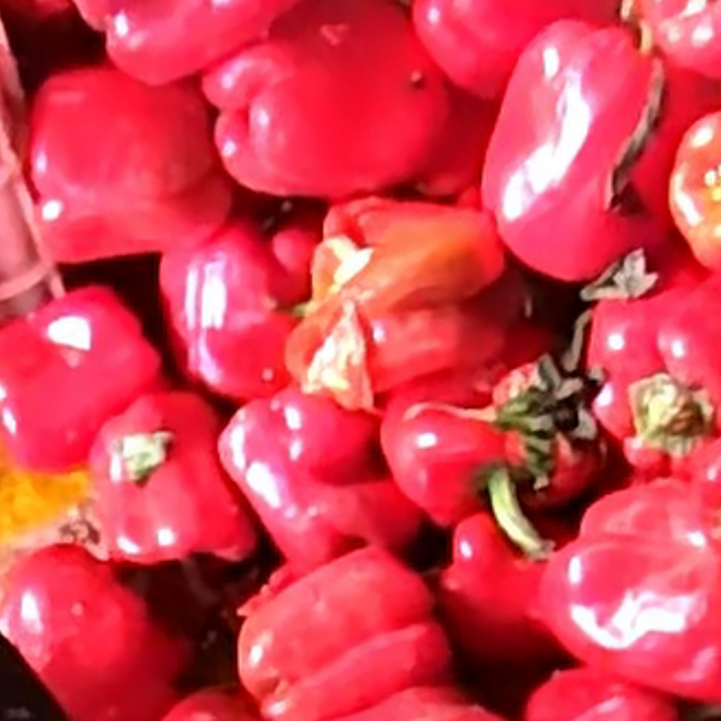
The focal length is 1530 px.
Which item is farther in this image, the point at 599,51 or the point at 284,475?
the point at 284,475

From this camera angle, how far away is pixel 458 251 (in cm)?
69.7

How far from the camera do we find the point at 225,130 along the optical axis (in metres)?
0.773

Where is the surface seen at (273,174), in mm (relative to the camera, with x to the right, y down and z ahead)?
(-44, -93, 779)

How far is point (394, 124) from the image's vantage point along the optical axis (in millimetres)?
770

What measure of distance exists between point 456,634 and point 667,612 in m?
0.132

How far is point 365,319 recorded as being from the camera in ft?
2.339

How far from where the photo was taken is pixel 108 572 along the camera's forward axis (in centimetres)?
77.3

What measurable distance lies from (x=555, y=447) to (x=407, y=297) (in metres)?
0.099

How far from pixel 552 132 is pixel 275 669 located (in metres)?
0.281

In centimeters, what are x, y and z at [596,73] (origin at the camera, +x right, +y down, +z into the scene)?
(10.5, -12.6, 68.5)

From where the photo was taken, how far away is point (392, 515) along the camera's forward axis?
0.764 metres

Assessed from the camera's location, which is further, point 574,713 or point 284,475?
point 284,475

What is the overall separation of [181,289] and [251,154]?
87 millimetres

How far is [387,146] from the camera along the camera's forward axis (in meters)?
0.774

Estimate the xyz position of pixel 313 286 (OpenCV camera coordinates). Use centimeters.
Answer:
(-2.4, -3.8, 79.6)

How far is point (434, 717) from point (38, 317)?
0.313 m

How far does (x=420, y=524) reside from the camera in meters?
0.761

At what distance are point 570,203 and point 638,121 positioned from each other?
4.7 centimetres

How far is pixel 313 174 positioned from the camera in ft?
2.551
